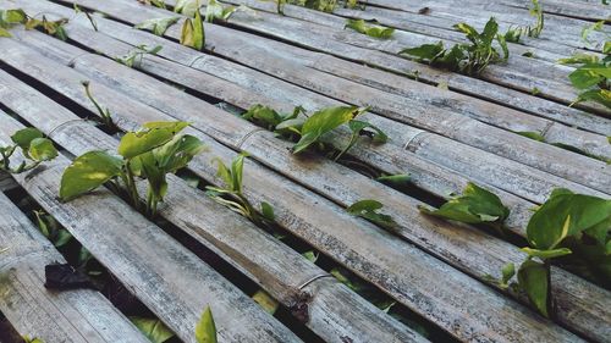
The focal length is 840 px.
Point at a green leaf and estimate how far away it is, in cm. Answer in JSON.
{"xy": [472, 206], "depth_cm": 100.5}
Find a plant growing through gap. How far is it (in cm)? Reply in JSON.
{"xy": [135, 164], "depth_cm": 106.8}
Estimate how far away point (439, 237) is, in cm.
101.3
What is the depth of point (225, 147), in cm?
121.2
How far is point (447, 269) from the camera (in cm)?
97.0
